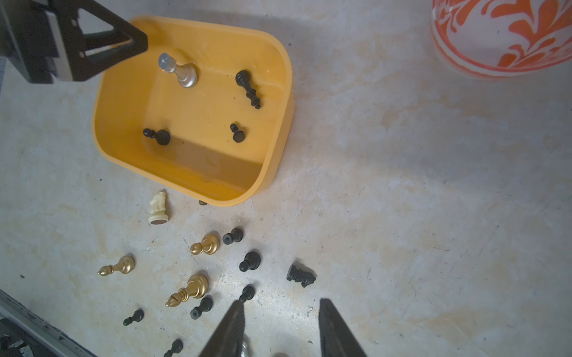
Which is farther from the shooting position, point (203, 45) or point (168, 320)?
point (168, 320)

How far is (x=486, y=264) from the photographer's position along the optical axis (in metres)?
0.192

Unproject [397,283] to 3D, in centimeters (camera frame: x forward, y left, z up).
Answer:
(21.2, -12.1, -9.5)

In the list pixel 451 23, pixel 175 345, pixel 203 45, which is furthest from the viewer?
pixel 175 345

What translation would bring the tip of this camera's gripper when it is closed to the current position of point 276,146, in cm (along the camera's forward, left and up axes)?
(9.6, 0.7, 8.7)

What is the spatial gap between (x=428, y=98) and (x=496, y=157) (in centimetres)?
8.2

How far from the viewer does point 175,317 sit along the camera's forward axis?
0.287 meters

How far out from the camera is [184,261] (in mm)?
286

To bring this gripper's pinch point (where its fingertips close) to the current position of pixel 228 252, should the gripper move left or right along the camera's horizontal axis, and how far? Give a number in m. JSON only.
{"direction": "left", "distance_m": 0.074}

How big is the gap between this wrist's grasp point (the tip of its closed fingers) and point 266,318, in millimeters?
187

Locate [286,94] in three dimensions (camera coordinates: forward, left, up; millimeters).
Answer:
(183, -4, 79)

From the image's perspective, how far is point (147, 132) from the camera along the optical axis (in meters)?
0.267

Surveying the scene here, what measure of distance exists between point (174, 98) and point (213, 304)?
0.279 meters

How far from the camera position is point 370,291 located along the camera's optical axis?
0.718ft

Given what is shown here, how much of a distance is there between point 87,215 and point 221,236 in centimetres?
26.2

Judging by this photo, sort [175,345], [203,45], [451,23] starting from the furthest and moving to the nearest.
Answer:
[175,345] → [203,45] → [451,23]

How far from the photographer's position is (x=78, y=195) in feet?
1.145

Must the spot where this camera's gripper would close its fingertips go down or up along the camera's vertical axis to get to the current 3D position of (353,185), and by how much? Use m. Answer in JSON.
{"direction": "up", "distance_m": 0.052}

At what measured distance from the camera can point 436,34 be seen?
7.07 inches

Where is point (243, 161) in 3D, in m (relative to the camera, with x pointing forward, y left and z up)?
(0.262, 0.051, 0.031)

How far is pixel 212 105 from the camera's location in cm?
27.7

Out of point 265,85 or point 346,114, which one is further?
point 265,85

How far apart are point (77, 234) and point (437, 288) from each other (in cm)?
53.3

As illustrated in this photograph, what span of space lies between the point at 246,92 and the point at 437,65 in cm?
21.6

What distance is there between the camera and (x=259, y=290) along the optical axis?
25.4cm

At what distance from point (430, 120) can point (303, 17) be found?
0.188 meters
